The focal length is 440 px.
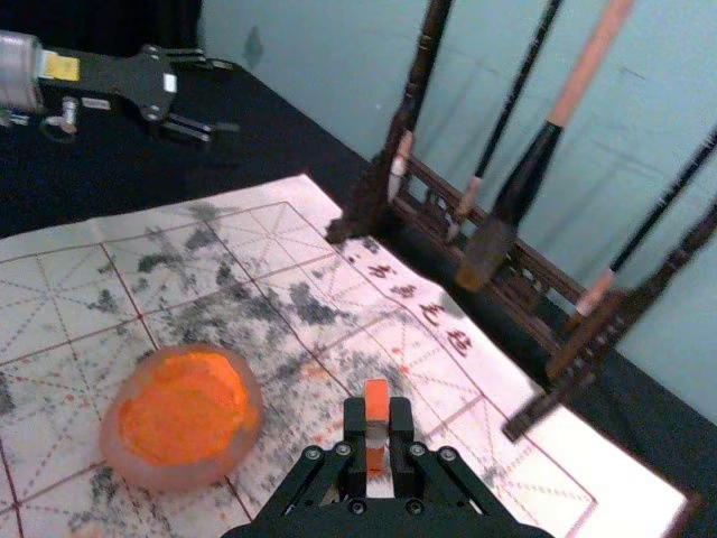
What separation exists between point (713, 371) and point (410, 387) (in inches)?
10.14

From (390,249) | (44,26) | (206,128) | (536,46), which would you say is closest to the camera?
(536,46)

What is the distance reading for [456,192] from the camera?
0.378 m

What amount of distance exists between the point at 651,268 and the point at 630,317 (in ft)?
0.446

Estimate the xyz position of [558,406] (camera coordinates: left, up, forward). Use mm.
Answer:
(-163, -111, 353)

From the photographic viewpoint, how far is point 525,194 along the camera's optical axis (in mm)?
297

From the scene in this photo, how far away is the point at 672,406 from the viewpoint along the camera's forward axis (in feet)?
1.243

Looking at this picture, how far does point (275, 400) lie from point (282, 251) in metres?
0.167

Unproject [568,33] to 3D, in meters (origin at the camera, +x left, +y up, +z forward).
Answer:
(-0.186, 0.206, 0.382)

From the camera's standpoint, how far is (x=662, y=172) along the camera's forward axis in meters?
0.359

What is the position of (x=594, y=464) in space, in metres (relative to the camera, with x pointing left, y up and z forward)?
(-0.174, -0.143, 0.319)

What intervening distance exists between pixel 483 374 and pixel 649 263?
177mm

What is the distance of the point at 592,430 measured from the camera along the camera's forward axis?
34.1 cm

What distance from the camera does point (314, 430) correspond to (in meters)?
0.298

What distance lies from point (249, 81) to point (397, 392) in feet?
2.067

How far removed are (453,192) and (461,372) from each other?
5.97 inches

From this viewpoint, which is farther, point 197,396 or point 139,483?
point 197,396

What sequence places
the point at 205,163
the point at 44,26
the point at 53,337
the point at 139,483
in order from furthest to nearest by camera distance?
the point at 44,26 → the point at 205,163 → the point at 53,337 → the point at 139,483

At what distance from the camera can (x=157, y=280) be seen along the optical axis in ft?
1.238

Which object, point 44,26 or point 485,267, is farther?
point 44,26

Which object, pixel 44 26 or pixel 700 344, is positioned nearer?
pixel 700 344

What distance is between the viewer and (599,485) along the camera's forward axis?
30.7 centimetres

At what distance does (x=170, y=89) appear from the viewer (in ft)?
1.201
